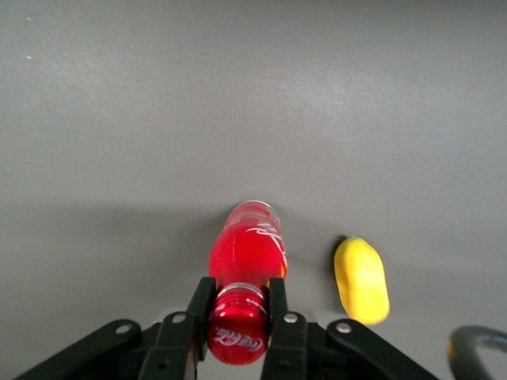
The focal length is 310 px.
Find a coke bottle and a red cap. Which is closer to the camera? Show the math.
Coke bottle: pixel (247, 256), depth ≈ 16.5 cm
Red cap: pixel (238, 334), depth ≈ 12.1 cm
Compare the depths: 12.1 < 16.5
Closer: red cap
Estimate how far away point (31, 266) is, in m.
0.33
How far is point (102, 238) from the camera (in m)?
0.32
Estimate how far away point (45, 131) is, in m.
0.31
